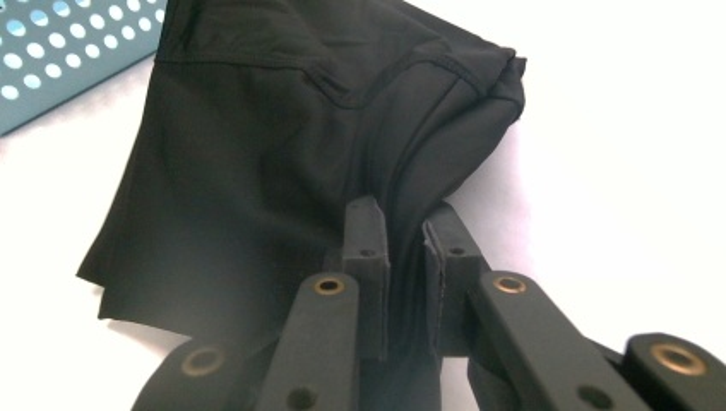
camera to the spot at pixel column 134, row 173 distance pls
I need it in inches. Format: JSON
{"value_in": 7.0}
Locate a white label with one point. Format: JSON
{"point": null}
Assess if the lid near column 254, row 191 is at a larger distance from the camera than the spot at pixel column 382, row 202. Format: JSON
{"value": null}
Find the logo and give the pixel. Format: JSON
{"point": null}
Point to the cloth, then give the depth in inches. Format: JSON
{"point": [283, 129], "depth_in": 6.7}
